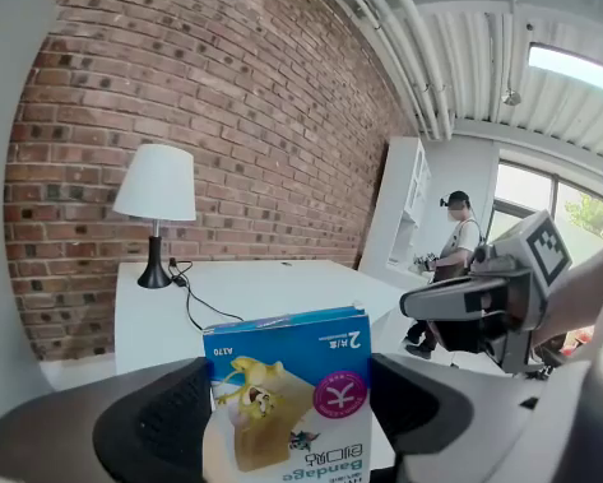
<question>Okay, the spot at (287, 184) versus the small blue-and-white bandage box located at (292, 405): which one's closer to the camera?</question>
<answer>The small blue-and-white bandage box located at (292, 405) is closer.</answer>
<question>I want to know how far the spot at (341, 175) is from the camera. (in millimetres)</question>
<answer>The spot at (341, 175) sits about 1318 millimetres away.</answer>
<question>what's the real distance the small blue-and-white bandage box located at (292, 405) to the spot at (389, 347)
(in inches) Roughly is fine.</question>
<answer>Close to 73 inches.</answer>
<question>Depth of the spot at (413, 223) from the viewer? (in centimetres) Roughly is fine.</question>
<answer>Estimated at 213 centimetres.</answer>
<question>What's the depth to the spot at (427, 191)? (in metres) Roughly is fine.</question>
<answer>About 2.27 metres from the camera.</answer>
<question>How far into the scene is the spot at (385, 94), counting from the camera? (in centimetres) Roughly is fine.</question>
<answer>153 centimetres from the camera.</answer>
